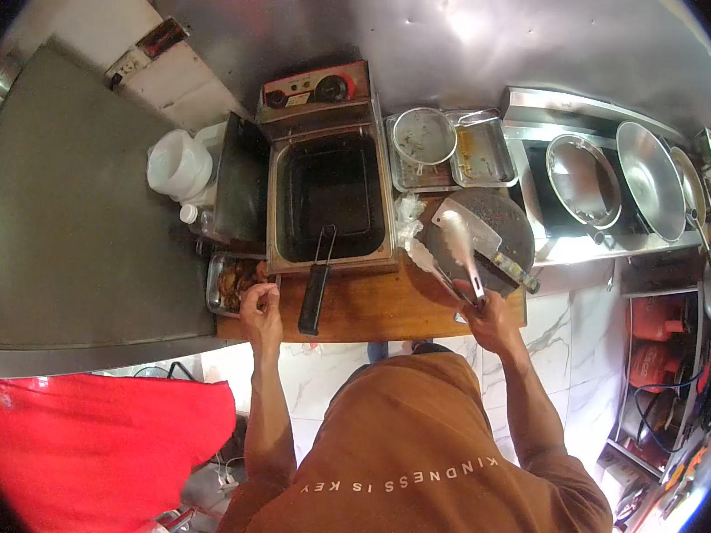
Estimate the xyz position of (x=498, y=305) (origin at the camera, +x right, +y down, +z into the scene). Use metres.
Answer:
(0.219, 0.060, 0.375)

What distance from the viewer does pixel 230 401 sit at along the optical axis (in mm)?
857

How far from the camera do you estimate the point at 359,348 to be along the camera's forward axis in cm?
147.1

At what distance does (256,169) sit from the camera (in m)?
0.645

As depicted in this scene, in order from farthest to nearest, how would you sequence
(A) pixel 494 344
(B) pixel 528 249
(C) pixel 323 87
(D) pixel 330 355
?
(D) pixel 330 355 > (B) pixel 528 249 > (C) pixel 323 87 > (A) pixel 494 344

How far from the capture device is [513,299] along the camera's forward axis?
62.0 centimetres

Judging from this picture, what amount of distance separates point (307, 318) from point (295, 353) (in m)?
1.037

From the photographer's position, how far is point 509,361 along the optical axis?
0.349 m

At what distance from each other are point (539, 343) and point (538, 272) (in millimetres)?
410

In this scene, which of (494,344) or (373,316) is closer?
(494,344)

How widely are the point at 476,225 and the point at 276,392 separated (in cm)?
56.5

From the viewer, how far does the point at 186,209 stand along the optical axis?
50.2 cm

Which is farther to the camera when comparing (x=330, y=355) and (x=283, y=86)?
(x=330, y=355)

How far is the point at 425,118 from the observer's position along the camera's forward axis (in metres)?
0.683

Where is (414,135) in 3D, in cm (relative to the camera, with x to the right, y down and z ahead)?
(16.7, -36.9, 69.9)

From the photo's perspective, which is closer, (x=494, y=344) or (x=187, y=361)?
(x=494, y=344)

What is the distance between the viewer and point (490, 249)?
0.585m

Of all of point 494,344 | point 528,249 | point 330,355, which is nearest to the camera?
point 494,344

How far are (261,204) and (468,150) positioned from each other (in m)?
0.594

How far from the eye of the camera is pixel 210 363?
1559 mm

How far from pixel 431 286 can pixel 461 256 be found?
12.59 inches

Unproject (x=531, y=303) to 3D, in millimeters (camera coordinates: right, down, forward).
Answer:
(983, 207, 1288)

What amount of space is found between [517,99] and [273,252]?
0.744 meters
